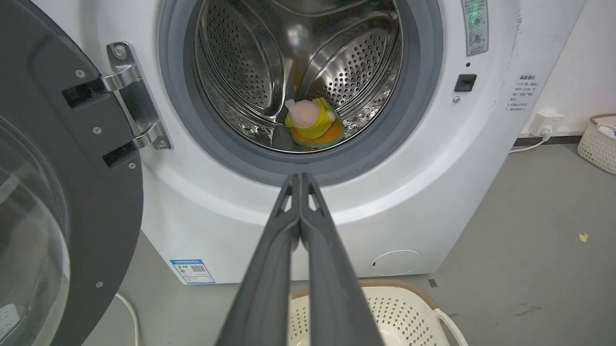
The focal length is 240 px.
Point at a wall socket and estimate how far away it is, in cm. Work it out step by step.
Position in the image: (548, 118)
Edge pixels: (538, 136), (552, 111)
Size in pixels = √((552 − 538)² + (136 − 111)²) = 29 px
Actual size ≈ 10.6 cm
Depth = focal length × actual size / size in pixels = 240 × 10.6 / 29 = 87.7 cm
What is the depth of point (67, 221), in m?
0.24
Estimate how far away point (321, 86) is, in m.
0.67
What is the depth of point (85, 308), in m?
0.27
